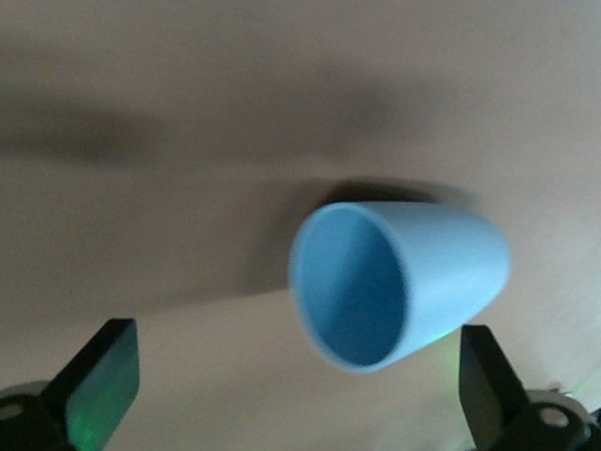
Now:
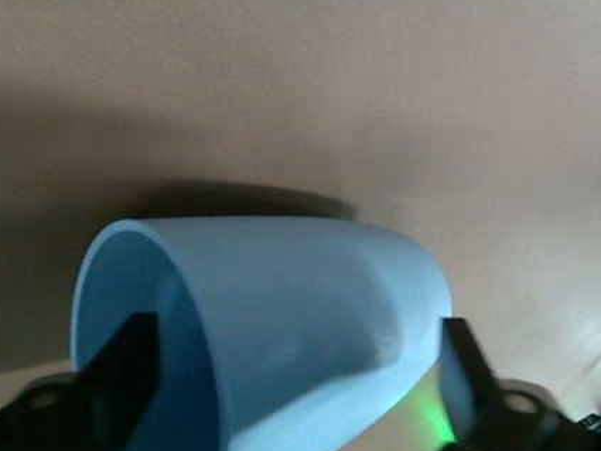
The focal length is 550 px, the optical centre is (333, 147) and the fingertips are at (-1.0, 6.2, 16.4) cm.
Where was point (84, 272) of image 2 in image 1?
[306, 233]
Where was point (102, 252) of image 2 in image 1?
[323, 221]
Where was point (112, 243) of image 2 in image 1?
[331, 216]
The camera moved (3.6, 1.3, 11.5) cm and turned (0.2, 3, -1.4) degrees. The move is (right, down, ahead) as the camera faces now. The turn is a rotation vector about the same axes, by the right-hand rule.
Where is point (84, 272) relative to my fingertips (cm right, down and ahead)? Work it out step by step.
Match in image 1: (306, 233)
Lens distortion: small
Corrected for the turn = (306, 233) rotated by (-0.2, -3, 1.4) degrees = (275, 234)
Disparity in x = 275 - 84 = 191 px
Pixels from centre = 275 - 333 = -58 px
Depth = (focal length * move right - pixels from centre * move ahead) / disparity = (550 * 3.6 - (-58) * 11.5) / 191 = (1980 - (-667)) / 191 = 2647 / 191 = 13.9 cm
Right of the camera = (x - centre x) * depth / focal length = (84 - 333) * 13.9 / 550 = -6.3 cm
Down from the camera = (y - centre y) * depth / focal length = (272 - 147) * 13.9 / 550 = 3.2 cm
From the fingertips = (right, down, depth) - fingertips = (-6.3, 3.2, 13.9) - (-1.0, 6.2, 16.4) = (-5.3, -3.0, -2.5) cm
Between the fingers? no
